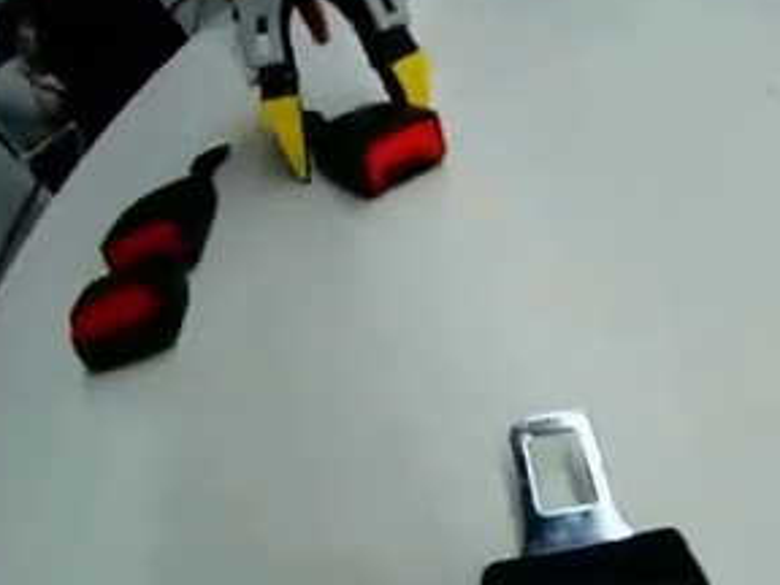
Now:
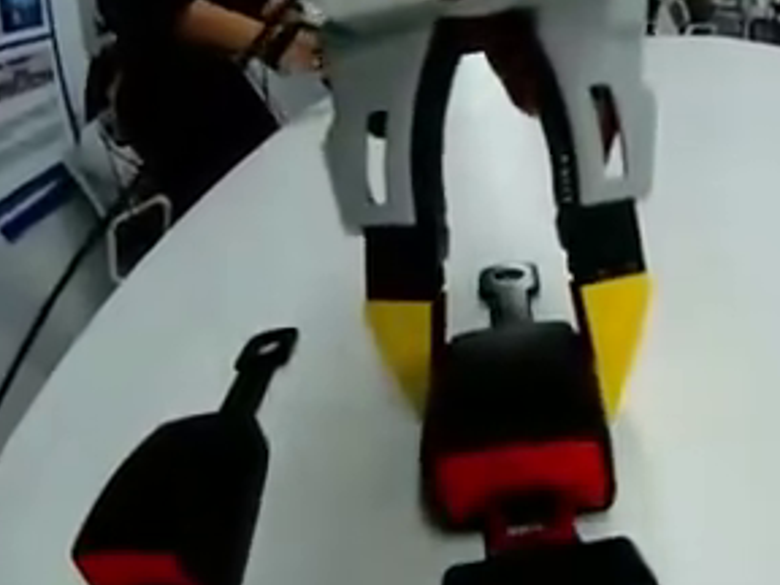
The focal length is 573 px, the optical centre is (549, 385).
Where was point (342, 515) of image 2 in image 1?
[265, 216]
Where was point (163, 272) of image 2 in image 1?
[117, 146]
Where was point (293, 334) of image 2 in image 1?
[230, 149]
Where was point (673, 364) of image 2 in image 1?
[468, 127]
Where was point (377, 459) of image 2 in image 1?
[286, 190]
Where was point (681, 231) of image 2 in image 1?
[498, 65]
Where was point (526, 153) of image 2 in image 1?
hidden
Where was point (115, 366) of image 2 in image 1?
[94, 202]
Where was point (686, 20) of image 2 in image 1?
out of view
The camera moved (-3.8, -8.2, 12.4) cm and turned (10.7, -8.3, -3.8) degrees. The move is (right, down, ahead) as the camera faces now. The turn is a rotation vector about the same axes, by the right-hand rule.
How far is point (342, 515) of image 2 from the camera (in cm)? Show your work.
Match in image 1: (265, 216)
Lens distortion: too large to triangulate
Estimated depth: about 16.2 cm
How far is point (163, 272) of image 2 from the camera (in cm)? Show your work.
Match in image 1: (117, 146)
Lens distortion: too large to triangulate
Estimated depth: about 36.0 cm
